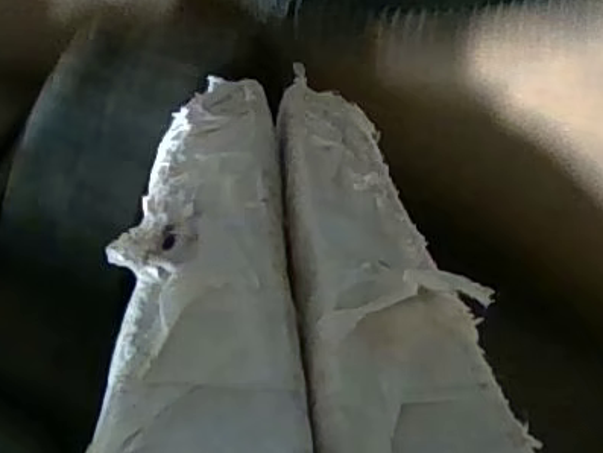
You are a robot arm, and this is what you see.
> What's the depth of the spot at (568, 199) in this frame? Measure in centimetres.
41.2 centimetres.
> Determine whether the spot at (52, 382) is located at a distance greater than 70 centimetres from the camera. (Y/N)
N.
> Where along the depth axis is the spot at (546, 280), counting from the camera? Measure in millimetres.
462 millimetres.
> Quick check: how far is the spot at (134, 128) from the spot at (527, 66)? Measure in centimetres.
14.4 centimetres.
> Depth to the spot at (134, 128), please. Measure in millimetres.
343 millimetres.
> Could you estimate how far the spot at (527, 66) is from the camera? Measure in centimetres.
36.4 centimetres.
